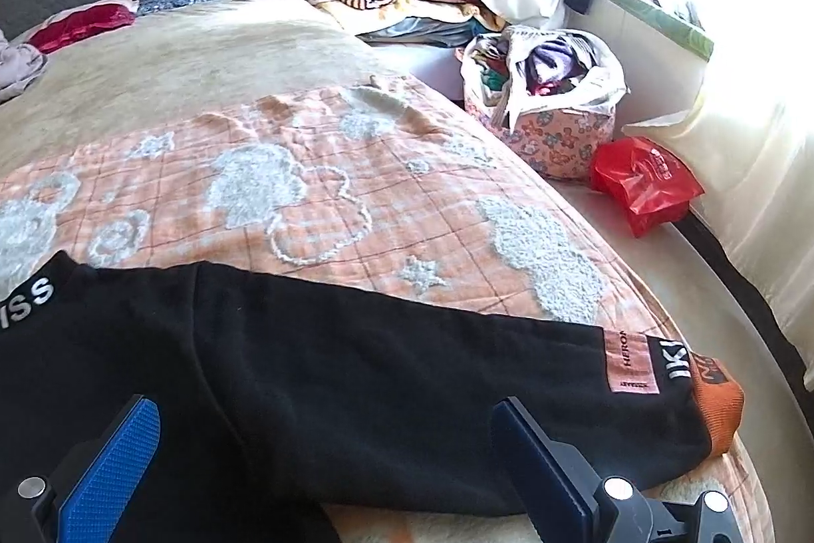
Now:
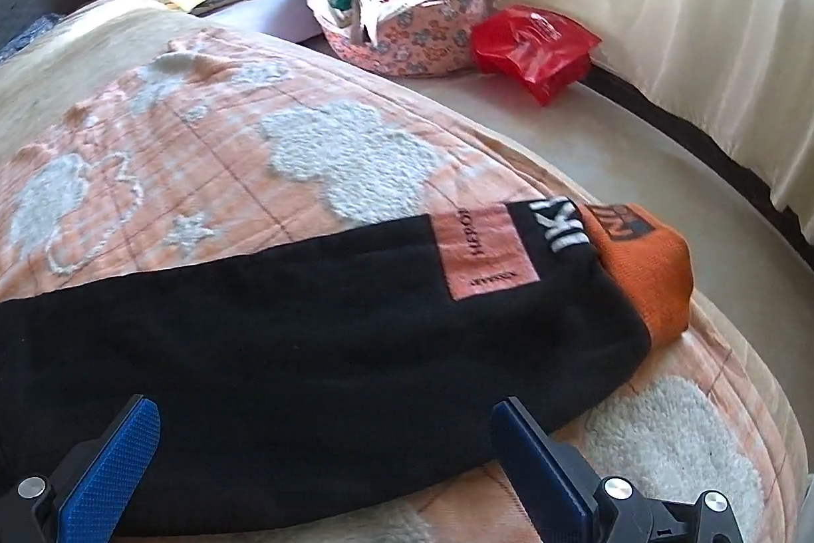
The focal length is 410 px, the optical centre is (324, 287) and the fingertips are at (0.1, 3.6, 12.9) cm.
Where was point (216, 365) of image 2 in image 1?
[453, 390]
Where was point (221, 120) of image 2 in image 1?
[442, 183]
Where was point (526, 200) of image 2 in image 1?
[657, 337]
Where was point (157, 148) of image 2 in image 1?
[381, 183]
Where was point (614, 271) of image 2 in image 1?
[700, 401]
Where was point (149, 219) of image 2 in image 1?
[383, 248]
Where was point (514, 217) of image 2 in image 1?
[650, 346]
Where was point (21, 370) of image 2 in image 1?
[239, 335]
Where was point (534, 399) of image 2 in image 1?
[643, 464]
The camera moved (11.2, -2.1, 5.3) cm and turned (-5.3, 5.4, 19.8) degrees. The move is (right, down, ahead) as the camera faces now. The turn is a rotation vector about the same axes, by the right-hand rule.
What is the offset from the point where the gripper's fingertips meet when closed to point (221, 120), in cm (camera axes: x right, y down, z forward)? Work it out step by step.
Same point in image 1: (442, 183)
Lens distortion: too large to triangulate
Depth ≈ 29.5 cm
Right of the camera ≈ -8.1 cm
Down from the camera ≈ -13.1 cm
Offset = (right, down, depth) - fingertips = (-8.1, -13.1, 29.5) - (0.1, 3.6, 12.9) = (-8.2, -16.7, 16.6) cm
Between the fingers? no
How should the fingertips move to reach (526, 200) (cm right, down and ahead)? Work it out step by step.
Same point in image 1: (657, 337)
Lens distortion: too large to triangulate
Depth ≈ 19.0 cm
Right of the camera ≈ 10.5 cm
Down from the camera ≈ -4.5 cm
Offset = (right, down, depth) - fingertips = (10.5, -4.5, 19.0) - (0.1, 3.6, 12.9) = (10.4, -8.1, 6.1) cm
Between the fingers? no
